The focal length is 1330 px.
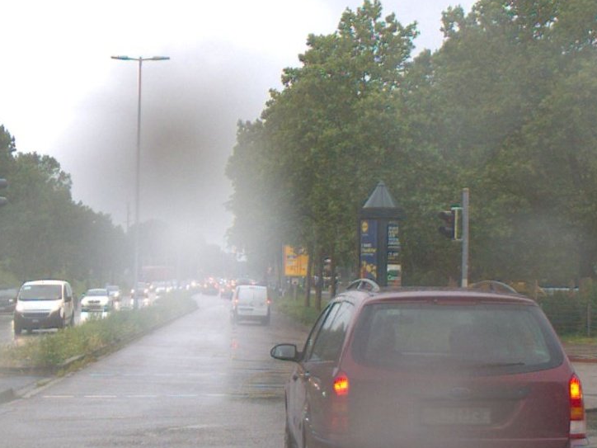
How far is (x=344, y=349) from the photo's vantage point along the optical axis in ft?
24.5

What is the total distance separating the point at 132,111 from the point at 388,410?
35.4ft

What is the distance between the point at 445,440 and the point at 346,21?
169ft

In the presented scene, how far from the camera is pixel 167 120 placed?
17.6m

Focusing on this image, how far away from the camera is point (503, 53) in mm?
57845

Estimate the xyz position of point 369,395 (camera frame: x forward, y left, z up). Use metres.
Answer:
(7.37, -0.39, -0.90)

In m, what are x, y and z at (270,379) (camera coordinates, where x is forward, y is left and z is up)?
(7.41, 0.16, -0.82)

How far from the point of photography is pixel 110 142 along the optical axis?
17413mm

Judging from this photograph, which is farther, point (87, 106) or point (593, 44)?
point (593, 44)

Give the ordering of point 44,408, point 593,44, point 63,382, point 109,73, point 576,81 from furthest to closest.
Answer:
point 593,44
point 576,81
point 63,382
point 109,73
point 44,408

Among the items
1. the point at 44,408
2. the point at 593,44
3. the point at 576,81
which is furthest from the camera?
the point at 593,44

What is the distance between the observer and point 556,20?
197 feet

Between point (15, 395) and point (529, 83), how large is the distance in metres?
41.4

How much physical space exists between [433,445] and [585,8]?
4751 centimetres

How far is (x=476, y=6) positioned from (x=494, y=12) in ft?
9.72

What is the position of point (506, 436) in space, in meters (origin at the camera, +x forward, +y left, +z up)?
(7.38, -1.13, -1.11)

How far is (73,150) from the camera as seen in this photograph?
17416 mm

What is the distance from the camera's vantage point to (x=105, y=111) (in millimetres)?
17515

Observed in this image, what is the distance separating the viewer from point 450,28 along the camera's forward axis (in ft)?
192

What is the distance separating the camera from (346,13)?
5766 cm

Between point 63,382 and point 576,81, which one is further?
point 576,81

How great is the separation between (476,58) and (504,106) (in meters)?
4.55

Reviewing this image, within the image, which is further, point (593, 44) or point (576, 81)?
point (593, 44)
